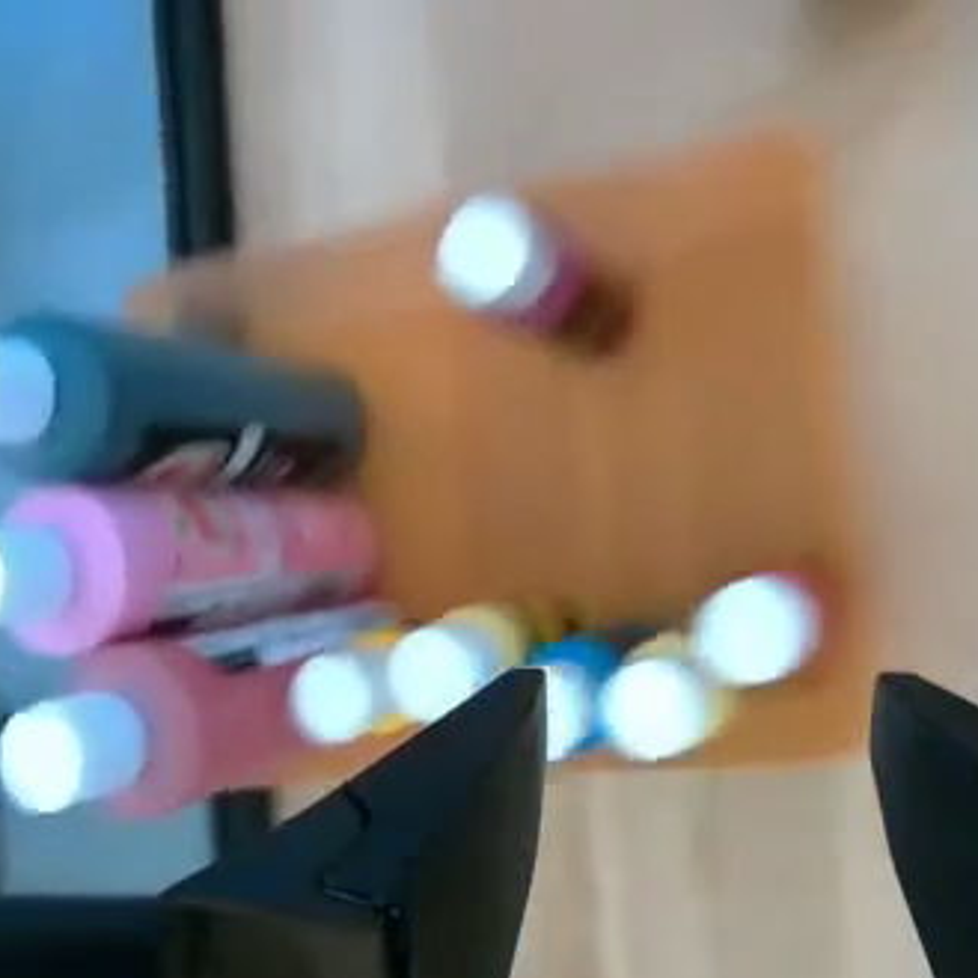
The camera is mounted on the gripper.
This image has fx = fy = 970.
Question: Quick one: lateral offset from the jaws to the orange tray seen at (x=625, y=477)?
Answer: 8 millimeters left

Question: how far do I still have to push forward to be even with the orange tray
[A] 421 millimeters [B] 251 millimeters [C] 149 millimeters [D] 89 millimeters
Answer: [B] 251 millimeters

